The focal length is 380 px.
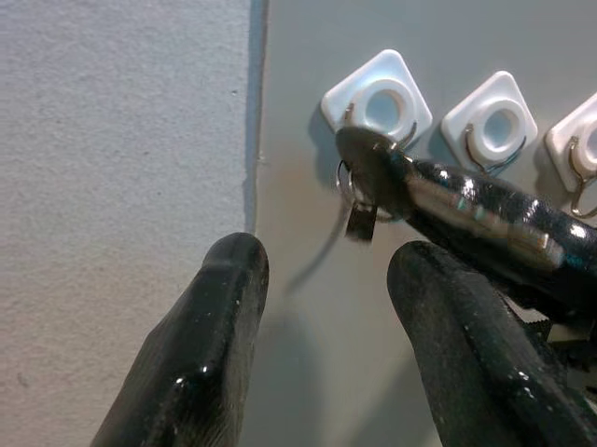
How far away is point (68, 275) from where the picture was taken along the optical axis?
0.545ft

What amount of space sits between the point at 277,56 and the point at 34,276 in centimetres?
14.1

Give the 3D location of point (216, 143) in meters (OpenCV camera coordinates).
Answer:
(-0.037, -0.034, 0.164)

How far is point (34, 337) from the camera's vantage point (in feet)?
0.560

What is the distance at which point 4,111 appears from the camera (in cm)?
14.4

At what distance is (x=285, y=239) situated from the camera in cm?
18.1

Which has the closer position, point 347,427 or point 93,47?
point 93,47

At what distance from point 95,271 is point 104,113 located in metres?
0.069

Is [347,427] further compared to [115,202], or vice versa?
[347,427]

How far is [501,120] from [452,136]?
25 millimetres

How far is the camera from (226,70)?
0.157m

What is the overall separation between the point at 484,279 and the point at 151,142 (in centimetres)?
13.8

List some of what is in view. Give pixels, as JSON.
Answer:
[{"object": "ring", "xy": [347, 184]}]

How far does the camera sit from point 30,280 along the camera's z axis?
163 mm

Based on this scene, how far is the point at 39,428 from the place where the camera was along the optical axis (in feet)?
0.606

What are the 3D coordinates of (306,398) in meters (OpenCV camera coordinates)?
(0.003, 0.097, 0.208)

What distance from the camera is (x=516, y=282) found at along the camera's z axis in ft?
0.342
